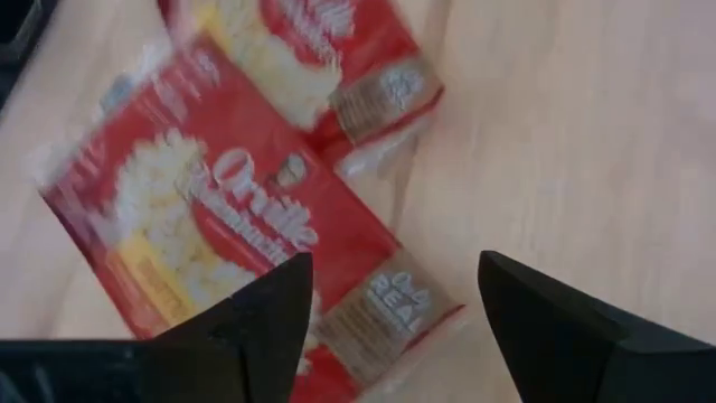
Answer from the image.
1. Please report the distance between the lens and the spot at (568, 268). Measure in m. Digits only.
0.129
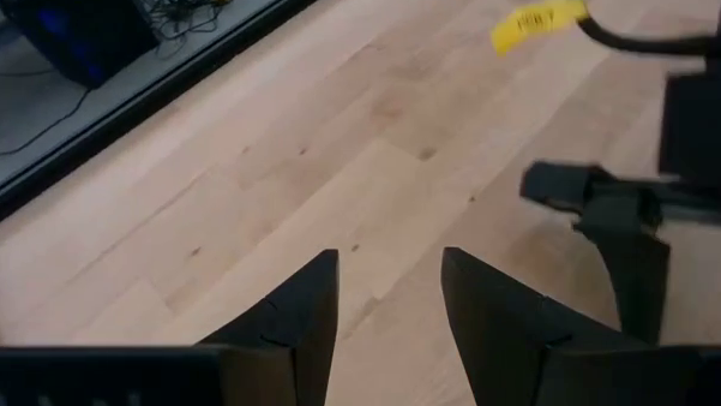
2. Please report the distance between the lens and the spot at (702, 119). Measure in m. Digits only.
0.142
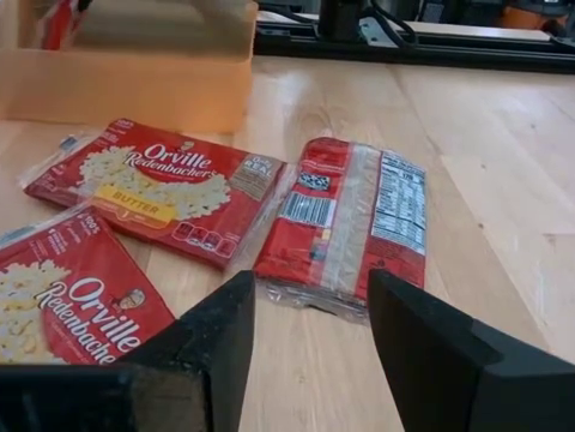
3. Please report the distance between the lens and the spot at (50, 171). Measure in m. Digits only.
0.274
